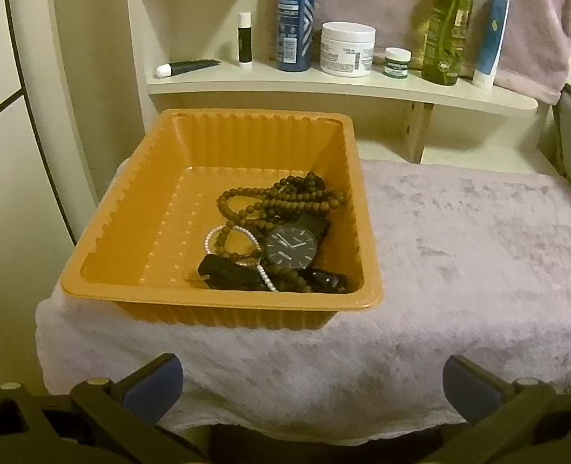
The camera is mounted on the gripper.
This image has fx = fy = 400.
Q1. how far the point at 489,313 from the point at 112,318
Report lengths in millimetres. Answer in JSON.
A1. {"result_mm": 312}

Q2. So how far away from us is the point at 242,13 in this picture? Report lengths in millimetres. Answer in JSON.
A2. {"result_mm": 419}

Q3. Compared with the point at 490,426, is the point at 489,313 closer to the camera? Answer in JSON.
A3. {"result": false}

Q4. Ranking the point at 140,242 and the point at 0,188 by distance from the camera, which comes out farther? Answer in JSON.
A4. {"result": "point at 0,188"}

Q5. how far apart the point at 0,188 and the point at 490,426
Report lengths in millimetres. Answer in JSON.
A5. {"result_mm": 589}

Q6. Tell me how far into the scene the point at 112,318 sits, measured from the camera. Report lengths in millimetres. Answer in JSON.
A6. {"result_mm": 300}

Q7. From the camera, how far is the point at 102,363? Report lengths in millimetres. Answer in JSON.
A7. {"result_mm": 330}

